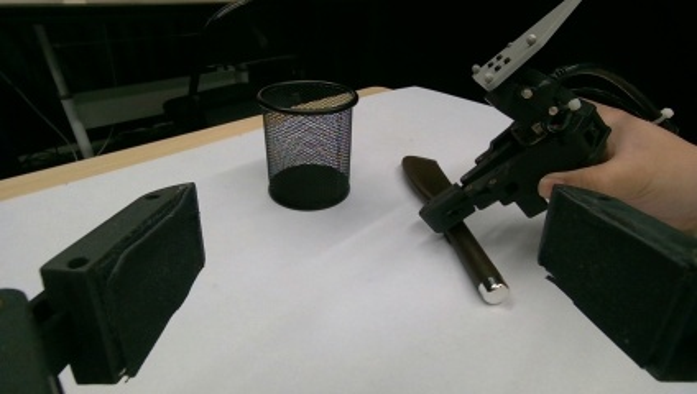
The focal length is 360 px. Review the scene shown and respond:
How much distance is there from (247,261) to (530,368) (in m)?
0.204

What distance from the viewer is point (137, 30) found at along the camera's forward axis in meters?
1.614

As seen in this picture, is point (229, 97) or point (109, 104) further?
point (109, 104)

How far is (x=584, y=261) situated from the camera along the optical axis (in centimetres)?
8.2

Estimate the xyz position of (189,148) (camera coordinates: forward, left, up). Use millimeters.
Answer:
(485, 216, 67)

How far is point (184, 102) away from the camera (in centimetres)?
120.2

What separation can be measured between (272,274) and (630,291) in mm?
229

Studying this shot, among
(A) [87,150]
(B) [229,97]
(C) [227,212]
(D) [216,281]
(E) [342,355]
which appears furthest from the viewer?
(A) [87,150]

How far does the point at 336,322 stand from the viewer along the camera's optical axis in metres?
0.232

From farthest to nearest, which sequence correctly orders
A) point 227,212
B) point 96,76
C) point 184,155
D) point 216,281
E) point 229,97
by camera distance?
point 96,76 > point 229,97 > point 184,155 > point 227,212 > point 216,281

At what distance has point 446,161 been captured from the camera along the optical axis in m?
0.434

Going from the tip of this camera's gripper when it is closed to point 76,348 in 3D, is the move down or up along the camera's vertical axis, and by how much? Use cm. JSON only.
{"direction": "down", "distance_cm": 2.4}

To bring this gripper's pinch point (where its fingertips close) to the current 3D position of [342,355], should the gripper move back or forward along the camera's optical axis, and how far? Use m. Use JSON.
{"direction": "forward", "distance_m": 0.101}

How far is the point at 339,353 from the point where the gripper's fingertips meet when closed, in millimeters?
138

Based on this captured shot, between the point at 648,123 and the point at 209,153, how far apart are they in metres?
0.420

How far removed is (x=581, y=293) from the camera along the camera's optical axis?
0.083 metres

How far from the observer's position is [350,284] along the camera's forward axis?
26.0 cm

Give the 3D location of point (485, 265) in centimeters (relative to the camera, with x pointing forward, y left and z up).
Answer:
(25.5, -9.8, -4.9)

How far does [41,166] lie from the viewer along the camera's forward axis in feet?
5.076

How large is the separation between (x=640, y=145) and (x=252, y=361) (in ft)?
0.912

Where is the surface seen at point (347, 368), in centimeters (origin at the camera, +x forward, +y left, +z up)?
(20.6, 0.0, -9.9)

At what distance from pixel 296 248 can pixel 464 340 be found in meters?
0.142

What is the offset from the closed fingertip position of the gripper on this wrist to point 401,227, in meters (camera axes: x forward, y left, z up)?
(0.209, -0.038, -0.025)

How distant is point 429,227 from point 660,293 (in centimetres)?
25.8

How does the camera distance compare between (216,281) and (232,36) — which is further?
(232,36)

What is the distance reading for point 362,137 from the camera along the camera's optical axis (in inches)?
19.29
